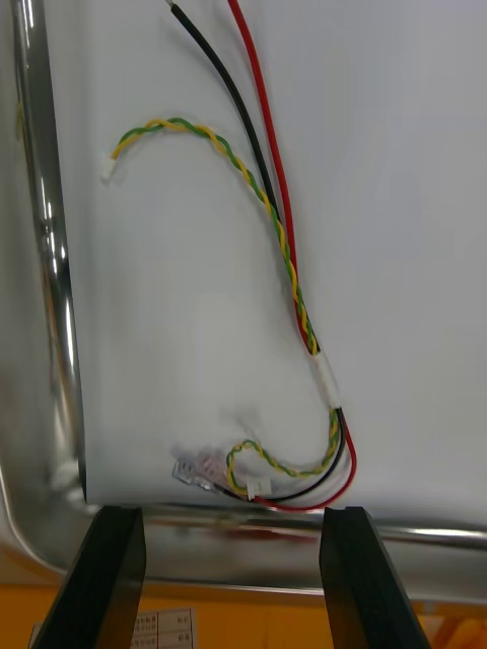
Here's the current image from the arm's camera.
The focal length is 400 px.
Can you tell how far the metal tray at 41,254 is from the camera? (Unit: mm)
117 mm
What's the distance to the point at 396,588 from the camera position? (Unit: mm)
78 mm
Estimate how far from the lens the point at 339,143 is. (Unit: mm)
107 mm
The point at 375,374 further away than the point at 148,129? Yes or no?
yes
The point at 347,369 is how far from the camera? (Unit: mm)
138 mm
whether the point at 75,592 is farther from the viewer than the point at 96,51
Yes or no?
no
